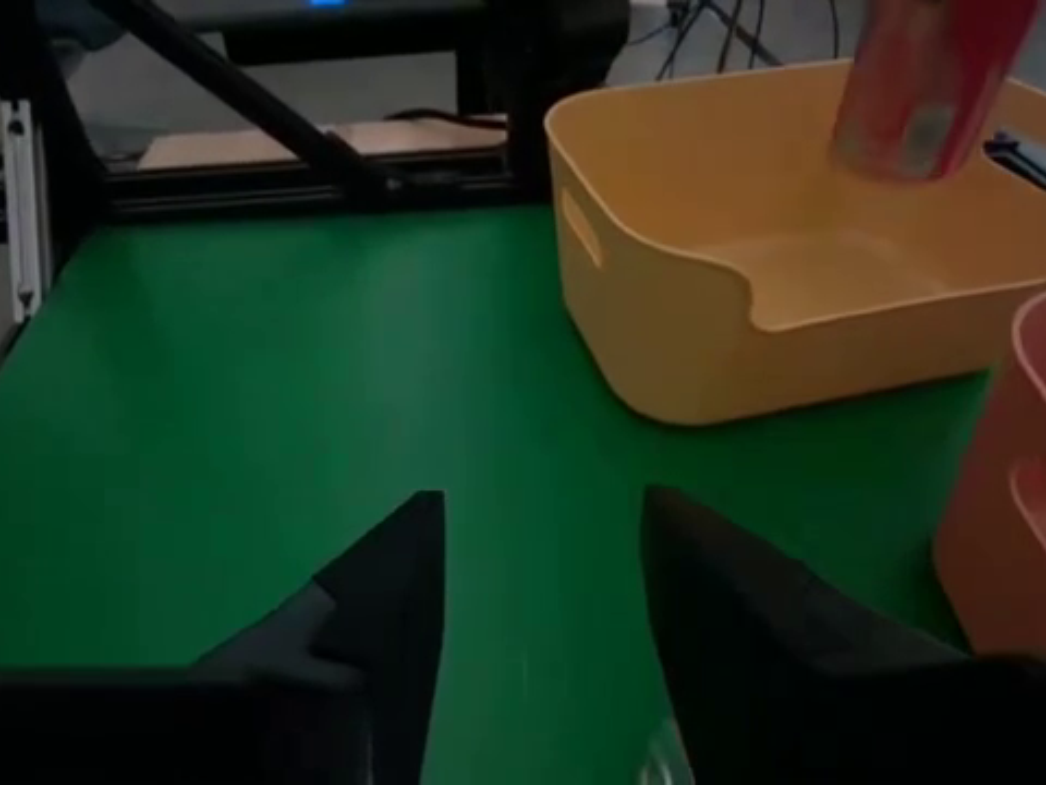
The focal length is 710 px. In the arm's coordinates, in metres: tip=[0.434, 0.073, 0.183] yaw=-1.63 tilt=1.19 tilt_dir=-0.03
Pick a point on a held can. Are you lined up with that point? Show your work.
Held can: pixel (920, 88)
Going straight down, the gripper lands: below the image
Error right in the image ≈ 0.207 m
Error up in the image ≈ 0.280 m
Image right, in the arm's axes = (cos(yaw), sin(yaw)) = (cos(-1.63), sin(-1.63)) = (-0.059, -0.998)
Image up, in the arm's axes = (-sin(yaw), cos(yaw)) = (0.998, -0.059)
Move = error right × image right + error up × image up = 0.207 × (-0.059, -0.998) + 0.280 × (0.998, -0.059) = (0.267, -0.223) m
Target = tip + move = (0.434, 0.073) + (0.267, -0.223) = (0.701, -0.150) m
Distance to move = √(0.267² + (-0.223)²) = 0.348 m
Lined up (within 0.02 m)? 0.348 ≥ 0.02, so no
